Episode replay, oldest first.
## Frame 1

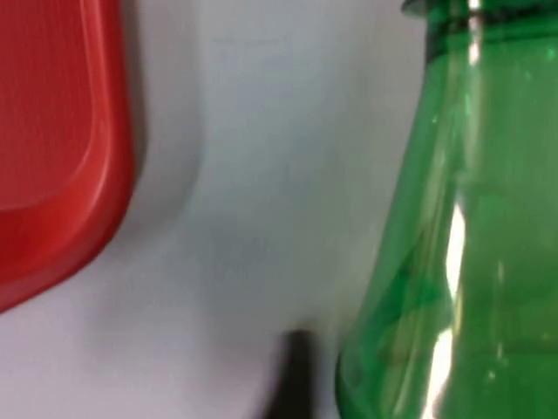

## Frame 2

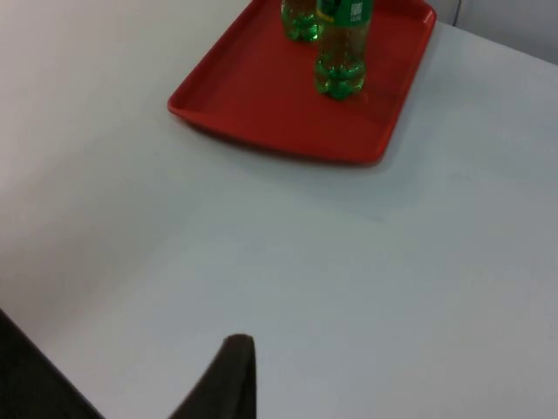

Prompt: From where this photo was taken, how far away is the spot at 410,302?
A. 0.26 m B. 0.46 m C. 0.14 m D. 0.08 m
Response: B

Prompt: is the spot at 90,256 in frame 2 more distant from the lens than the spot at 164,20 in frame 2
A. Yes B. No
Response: B

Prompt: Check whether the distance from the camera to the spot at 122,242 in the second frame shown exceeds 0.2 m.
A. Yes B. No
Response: A

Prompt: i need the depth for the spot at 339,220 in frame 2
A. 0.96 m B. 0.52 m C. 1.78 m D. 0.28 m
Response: B

